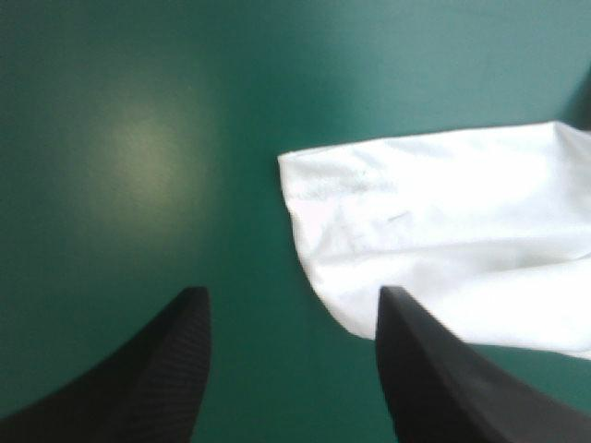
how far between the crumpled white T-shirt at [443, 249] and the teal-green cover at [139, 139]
Approximately 0.140 meters.
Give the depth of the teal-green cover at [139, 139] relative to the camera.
Close to 0.202 meters.
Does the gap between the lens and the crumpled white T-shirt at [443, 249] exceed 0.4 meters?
nope
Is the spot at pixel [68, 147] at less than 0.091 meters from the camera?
nope
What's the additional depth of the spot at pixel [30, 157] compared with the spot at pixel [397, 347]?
About 0.108 meters.
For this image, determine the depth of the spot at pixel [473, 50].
Approximately 0.182 meters.
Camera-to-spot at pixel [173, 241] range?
Close to 0.209 meters.
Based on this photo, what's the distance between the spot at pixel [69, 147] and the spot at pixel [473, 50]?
My estimate is 0.175 meters.
